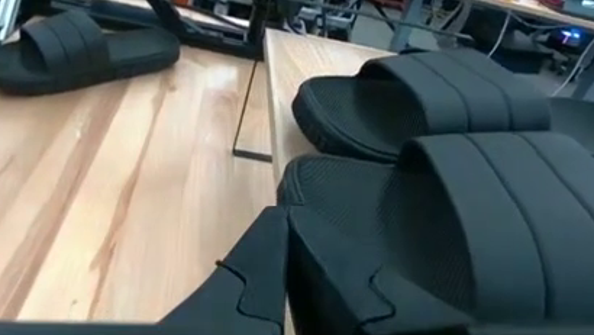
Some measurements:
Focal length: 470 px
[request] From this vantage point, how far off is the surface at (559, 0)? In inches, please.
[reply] The z-distance from the camera to the surface at (559, 0) is 94.2 inches.
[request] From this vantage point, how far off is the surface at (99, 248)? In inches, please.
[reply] The z-distance from the camera to the surface at (99, 248) is 13.7 inches.
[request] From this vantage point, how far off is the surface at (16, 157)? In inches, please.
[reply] The z-distance from the camera to the surface at (16, 157) is 15.7 inches.
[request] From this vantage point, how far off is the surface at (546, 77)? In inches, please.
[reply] The z-distance from the camera to the surface at (546, 77) is 122.5 inches.
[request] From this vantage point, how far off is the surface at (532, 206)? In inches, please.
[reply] The z-distance from the camera to the surface at (532, 206) is 7.3 inches.
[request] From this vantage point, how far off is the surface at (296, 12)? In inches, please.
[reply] The z-distance from the camera to the surface at (296, 12) is 27.8 inches.
